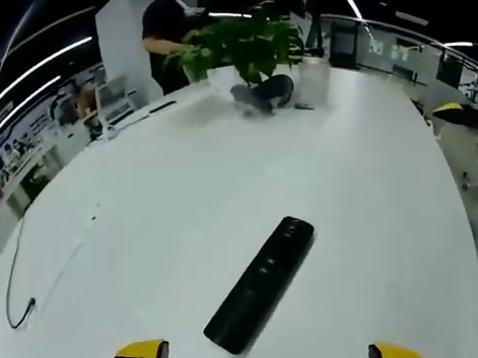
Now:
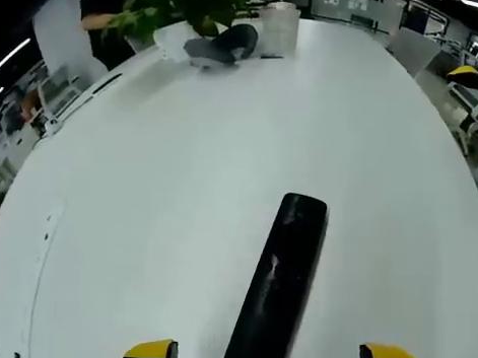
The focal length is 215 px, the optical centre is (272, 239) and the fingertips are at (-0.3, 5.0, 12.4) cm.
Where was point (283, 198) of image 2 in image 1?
[282, 220]
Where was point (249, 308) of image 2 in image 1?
[237, 291]
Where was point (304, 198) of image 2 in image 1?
[298, 221]
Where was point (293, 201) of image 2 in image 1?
[290, 222]
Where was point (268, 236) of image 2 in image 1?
[268, 244]
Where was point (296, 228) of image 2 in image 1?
[288, 241]
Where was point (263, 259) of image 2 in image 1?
[256, 259]
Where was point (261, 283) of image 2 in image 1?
[253, 275]
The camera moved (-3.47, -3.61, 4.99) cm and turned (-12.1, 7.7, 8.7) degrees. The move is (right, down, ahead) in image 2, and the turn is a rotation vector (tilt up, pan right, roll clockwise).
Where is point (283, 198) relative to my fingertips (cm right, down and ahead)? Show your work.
Same point in image 1: (282, 220)
Lens distortion: small
Corrected for the turn = (282, 220) rotated by (12.1, -7.7, -8.7) degrees = (246, 173)
Disparity in x = 246 - 283 = -37 px
Pixels from centre = 246 - 272 = -26 px
Depth = (focal length * move right - pixels from centre * move ahead) / disparity = (215 * (-3.47) - (-26) * 4.99) / (-37) = (-746.05 - (-129.74)) / (-37) = -616.31 / (-37) = 16.7 cm
Right of the camera = (x - centre x) * depth / focal length = (283 - 272) * 16.7 / 215 = 0.9 cm
Down from the camera = (y - centre y) * depth / focal length = (198 - 239) * 16.7 / 215 = -3.2 cm
Offset = (right, down, depth) - fingertips = (0.9, -3.2, 16.7) - (-0.3, 5.0, 12.4) = (1.2, -8.2, 4.3) cm
Between the fingers? no
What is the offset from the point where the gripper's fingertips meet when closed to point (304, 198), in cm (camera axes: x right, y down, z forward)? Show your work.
Same point in image 1: (298, 221)
Lens distortion: small
Corrected for the turn = (298, 221) rotated by (12.1, -7.7, -8.7) degrees = (263, 172)
Disparity in x = 263 - 304 = -41 px
Pixels from centre = 263 - 272 = -9 px
Depth = (focal length * move right - pixels from centre * move ahead) / disparity = (215 * (-3.47) - (-9) * 4.99) / (-41) = (-746.05 - (-44.91)) / (-41) = -701.14 / (-41) = 17.1 cm
Right of the camera = (x - centre x) * depth / focal length = (304 - 272) * 17.1 / 215 = 2.5 cm
Down from the camera = (y - centre y) * depth / focal length = (198 - 239) * 17.1 / 215 = -3.3 cm
Offset = (right, down, depth) - fingertips = (2.5, -3.3, 17.1) - (-0.3, 5.0, 12.4) = (2.8, -8.3, 4.7) cm
Between the fingers? no
